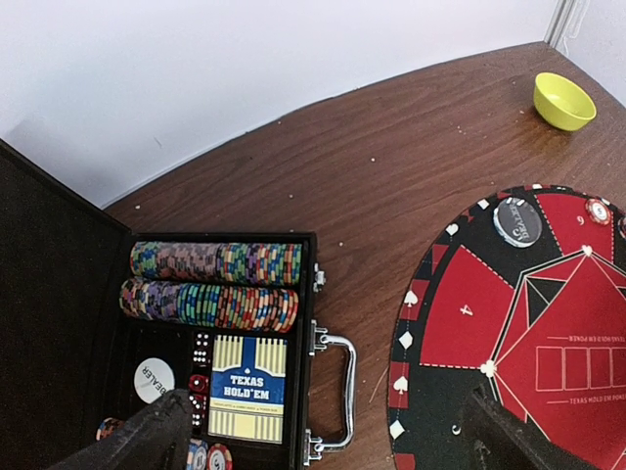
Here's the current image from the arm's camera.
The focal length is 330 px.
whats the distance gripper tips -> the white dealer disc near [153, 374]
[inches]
About 10.3 in.

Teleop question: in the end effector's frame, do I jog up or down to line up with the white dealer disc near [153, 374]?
Down.

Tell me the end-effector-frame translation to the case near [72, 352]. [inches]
Left 9.4 in, down 4.2 in, forward 4.3 in.

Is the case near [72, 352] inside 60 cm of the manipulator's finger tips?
Yep

